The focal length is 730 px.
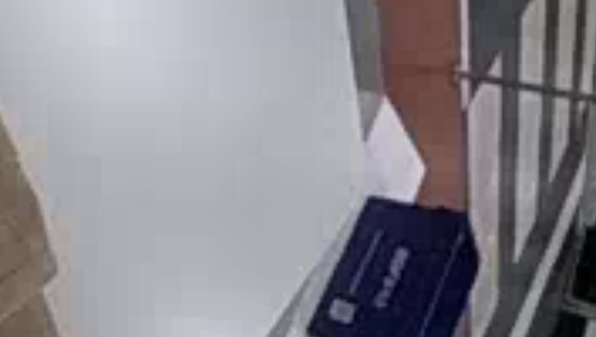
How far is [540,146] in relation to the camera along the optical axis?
19.149 ft

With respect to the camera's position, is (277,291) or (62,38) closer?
(62,38)

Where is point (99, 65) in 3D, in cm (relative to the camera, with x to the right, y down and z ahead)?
(-12.2, -6.3, 43.5)

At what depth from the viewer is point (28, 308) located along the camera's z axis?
15.87 inches

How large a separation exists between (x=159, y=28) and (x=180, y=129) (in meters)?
0.081

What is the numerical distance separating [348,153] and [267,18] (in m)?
0.223

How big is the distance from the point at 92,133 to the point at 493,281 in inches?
208.19

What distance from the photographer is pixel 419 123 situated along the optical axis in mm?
3780

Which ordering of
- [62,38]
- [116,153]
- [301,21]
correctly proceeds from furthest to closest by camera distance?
[301,21]
[116,153]
[62,38]

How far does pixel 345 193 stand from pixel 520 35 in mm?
4201

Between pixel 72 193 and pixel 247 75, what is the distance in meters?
0.183

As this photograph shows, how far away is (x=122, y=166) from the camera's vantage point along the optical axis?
0.480 metres

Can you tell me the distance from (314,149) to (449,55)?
3151 mm

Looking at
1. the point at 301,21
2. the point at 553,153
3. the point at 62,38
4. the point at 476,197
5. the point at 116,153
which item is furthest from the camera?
the point at 553,153

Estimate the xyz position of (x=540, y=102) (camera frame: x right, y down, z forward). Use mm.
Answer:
(1758, -498, 5522)

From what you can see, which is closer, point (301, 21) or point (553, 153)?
point (301, 21)

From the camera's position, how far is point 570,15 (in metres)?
5.780

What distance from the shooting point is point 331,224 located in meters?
0.768

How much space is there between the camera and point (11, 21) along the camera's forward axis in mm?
370

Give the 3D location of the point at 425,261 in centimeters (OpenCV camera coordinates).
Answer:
(37.1, 26.6, 226.7)

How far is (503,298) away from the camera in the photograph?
585.6 cm

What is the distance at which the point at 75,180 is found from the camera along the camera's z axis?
44.5 centimetres

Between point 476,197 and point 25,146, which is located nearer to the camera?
point 25,146
